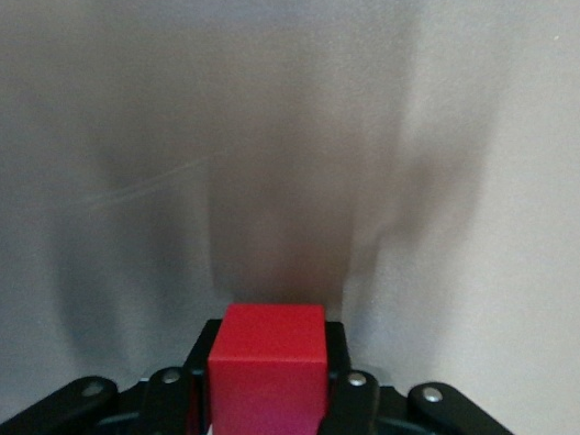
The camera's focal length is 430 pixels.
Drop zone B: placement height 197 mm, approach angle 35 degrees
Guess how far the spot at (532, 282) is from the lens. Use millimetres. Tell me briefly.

About 151 mm from the camera.

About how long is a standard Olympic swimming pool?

50 metres

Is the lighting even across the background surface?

No, the surface has darker shadowy patches on the left and in the middle, and it is brighter on the right.

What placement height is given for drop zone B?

The placement height for drop zone B is 197 mm.

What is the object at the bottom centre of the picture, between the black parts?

A red block

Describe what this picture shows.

A black gripper holds a red block in front of a plain greyish surface with soft shadows or reflections on it.

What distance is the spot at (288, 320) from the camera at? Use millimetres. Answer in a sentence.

The depth is 133 mm.

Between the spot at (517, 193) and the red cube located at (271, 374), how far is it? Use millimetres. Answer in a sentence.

The distance is about 98 mm.

